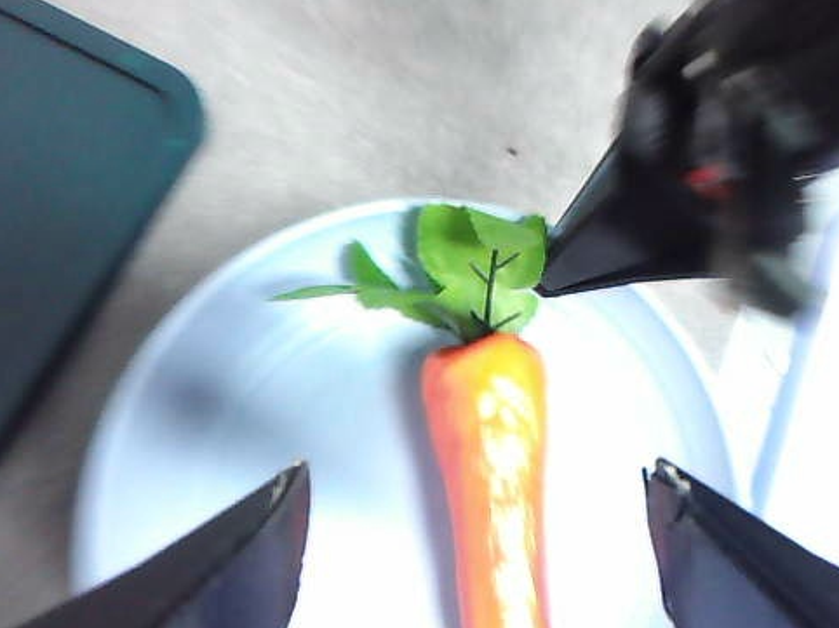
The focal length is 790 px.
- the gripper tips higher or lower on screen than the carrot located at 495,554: higher
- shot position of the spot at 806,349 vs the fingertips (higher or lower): higher
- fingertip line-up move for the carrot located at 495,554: right 5 mm / down 93 mm
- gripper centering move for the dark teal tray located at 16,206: left 179 mm / up 9 mm
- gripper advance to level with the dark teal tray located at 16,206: 189 mm
